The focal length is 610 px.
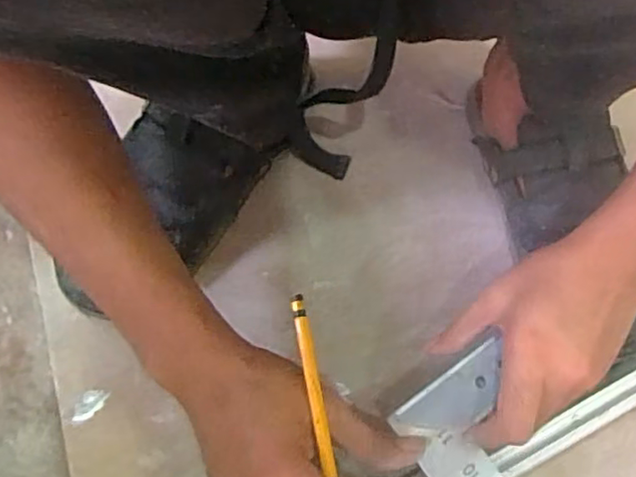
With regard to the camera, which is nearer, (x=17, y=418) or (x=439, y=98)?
(x=17, y=418)

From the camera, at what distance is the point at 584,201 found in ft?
1.44

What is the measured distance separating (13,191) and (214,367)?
0.14m

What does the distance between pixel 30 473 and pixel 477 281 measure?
0.34 metres

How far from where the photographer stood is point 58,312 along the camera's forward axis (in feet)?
1.62

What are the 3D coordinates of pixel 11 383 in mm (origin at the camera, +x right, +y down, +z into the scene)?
(-219, 107, 479)

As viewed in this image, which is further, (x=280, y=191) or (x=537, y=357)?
(x=280, y=191)

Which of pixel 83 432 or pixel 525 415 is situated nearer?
pixel 525 415

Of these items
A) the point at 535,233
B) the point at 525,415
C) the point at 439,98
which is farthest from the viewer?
the point at 439,98

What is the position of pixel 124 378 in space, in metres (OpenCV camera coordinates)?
(-0.136, 0.101, 0.463)

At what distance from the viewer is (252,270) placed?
496 millimetres

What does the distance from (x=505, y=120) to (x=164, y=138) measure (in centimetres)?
25.8

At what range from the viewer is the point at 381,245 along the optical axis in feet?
1.63

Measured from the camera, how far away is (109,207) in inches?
14.14

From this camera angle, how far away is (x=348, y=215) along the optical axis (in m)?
0.52

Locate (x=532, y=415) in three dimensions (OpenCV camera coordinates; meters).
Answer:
(0.117, 0.097, 0.315)

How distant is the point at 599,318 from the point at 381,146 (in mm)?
275

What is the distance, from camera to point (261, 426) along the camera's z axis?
1.074ft

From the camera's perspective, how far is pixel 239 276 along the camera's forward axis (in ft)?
1.62

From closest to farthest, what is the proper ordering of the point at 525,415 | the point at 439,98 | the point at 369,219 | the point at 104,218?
1. the point at 525,415
2. the point at 104,218
3. the point at 369,219
4. the point at 439,98

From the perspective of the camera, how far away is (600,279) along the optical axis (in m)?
0.33

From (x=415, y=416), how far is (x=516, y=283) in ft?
0.34

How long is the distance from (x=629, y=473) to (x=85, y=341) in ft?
1.33
